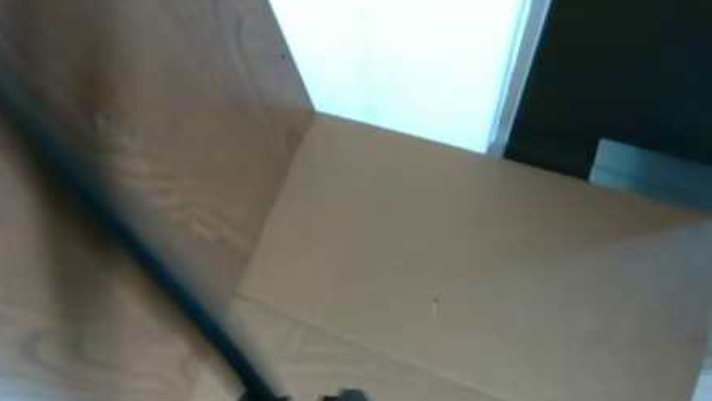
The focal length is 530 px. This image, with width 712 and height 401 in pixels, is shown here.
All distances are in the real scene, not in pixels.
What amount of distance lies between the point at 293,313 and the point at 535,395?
437 millimetres

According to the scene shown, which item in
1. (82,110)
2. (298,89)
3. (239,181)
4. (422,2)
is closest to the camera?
(82,110)

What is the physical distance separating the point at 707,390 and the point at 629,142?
210.0cm

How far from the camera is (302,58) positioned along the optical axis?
92.2cm

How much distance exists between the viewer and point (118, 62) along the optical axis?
1.738 ft

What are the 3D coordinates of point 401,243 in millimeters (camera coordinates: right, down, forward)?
(82, 82, 982)

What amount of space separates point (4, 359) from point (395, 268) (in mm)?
645

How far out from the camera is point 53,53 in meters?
0.450

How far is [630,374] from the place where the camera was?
2.811 feet

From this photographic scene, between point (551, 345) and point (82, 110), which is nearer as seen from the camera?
point (82, 110)

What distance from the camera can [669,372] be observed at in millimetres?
849

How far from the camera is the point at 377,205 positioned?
3.327 feet

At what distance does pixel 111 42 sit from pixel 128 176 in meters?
0.156

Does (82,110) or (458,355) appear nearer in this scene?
(82,110)

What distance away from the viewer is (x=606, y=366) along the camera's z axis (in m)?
0.865

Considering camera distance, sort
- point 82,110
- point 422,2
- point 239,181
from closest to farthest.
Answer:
point 82,110 → point 422,2 → point 239,181

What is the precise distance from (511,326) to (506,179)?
0.265 m

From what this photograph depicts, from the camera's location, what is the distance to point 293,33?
2.801ft

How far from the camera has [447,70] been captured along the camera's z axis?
80.3 cm

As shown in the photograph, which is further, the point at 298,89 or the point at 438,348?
the point at 298,89

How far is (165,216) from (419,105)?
0.477 m

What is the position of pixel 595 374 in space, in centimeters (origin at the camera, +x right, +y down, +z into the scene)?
(38.3, 28.1, 86.4)

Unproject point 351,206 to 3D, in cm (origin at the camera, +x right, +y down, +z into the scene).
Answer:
(-1.0, 1.4, 102.2)
